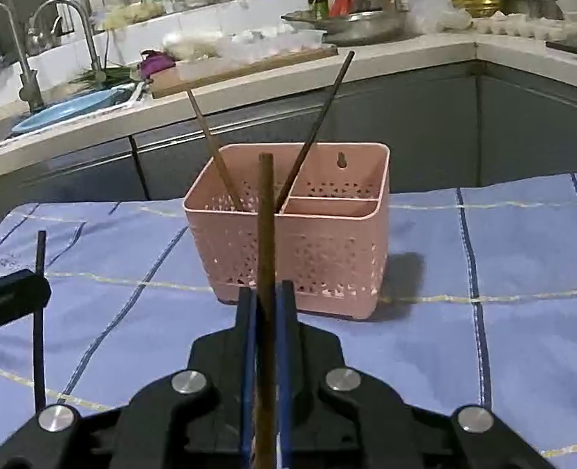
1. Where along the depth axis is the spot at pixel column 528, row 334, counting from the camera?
29.6 centimeters
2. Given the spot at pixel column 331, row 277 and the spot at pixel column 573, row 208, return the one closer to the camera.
the spot at pixel column 331, row 277
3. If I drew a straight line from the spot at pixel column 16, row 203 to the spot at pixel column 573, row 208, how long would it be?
92.7 centimeters
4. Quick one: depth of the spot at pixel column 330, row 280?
33.7 centimeters
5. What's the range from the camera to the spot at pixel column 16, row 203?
72.3 centimeters
